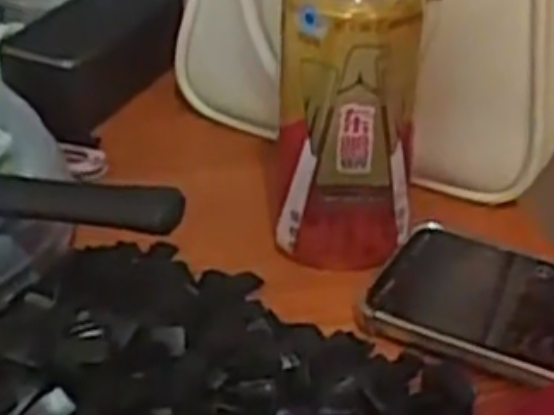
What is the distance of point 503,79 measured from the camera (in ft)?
1.72

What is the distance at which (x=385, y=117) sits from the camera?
0.47m

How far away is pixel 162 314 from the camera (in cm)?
45.2

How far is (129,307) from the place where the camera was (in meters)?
0.46

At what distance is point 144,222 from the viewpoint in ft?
1.43

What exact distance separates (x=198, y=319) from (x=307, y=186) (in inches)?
3.32

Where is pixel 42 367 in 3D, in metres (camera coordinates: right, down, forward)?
(-0.089, 0.061, 0.407)

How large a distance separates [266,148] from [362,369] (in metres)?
0.20

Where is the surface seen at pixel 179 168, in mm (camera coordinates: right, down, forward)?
(-56, -22, 612)

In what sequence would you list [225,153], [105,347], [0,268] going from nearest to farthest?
[105,347] → [0,268] → [225,153]

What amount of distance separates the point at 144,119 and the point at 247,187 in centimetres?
7.7

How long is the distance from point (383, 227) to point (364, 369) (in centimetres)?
8.2

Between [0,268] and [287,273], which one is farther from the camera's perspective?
[287,273]

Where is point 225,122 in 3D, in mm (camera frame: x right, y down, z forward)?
(-30, -51, 634)

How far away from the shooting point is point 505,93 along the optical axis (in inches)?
20.89

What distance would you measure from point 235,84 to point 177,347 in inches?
8.59

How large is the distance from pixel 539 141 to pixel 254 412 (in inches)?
9.35

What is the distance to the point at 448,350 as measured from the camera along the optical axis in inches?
18.00

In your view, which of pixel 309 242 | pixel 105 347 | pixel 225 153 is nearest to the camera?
pixel 105 347

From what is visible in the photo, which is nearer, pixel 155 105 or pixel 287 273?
pixel 287 273

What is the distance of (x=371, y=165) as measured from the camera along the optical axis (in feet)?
1.59

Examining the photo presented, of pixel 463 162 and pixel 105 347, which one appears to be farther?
pixel 463 162

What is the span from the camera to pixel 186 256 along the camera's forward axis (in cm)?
53.1
